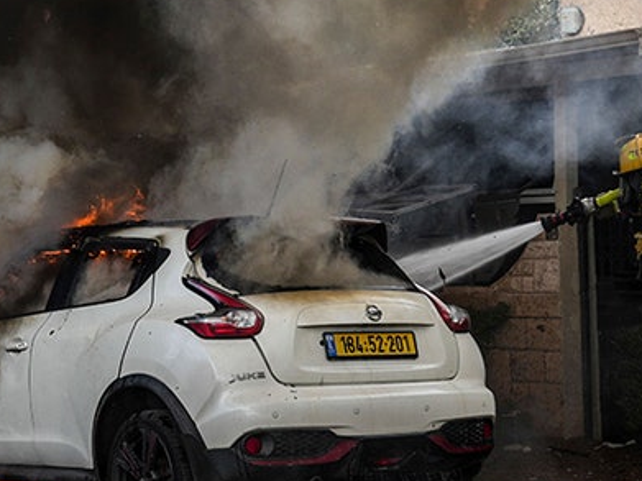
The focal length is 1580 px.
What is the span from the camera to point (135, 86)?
10.0 metres

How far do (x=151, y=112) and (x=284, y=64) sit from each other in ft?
3.50

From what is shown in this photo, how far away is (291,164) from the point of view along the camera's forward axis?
8.92 metres

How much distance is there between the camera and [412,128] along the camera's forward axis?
12.1 m

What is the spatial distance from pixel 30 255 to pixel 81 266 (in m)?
0.62

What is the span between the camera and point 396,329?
7.64 meters

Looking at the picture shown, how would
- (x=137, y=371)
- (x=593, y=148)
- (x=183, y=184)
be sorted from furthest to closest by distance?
(x=593, y=148), (x=183, y=184), (x=137, y=371)

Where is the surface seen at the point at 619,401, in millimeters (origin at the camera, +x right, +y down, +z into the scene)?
(1984, 1077, 11168)

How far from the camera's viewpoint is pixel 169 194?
370 inches

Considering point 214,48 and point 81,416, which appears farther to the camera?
point 214,48

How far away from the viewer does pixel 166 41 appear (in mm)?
9850

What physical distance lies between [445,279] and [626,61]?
6.00 ft

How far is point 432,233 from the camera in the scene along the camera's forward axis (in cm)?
1232

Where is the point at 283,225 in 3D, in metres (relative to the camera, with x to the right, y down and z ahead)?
(-0.19, -0.07, 7.96)

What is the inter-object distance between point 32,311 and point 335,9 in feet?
8.37

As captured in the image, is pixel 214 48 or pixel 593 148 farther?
pixel 593 148

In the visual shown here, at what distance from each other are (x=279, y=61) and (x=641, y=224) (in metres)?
2.84

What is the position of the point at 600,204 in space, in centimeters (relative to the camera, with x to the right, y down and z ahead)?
(155, -21, 927)

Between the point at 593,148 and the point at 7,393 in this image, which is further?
the point at 593,148

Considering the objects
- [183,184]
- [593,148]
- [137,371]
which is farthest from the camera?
[593,148]

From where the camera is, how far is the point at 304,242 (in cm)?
794

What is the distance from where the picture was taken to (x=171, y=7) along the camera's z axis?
9.74 meters

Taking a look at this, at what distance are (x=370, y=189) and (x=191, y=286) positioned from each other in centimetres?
537
